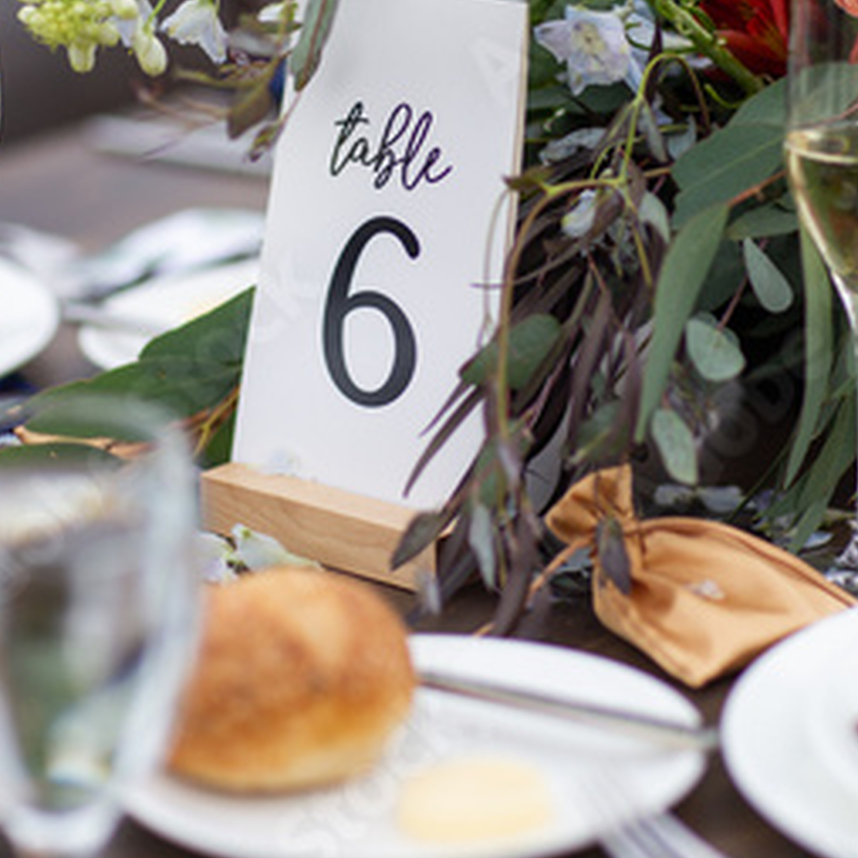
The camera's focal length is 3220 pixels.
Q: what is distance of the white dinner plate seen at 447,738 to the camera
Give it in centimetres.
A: 90
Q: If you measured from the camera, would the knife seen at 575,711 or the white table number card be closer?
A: knife
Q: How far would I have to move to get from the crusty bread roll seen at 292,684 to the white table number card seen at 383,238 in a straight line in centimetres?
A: 27
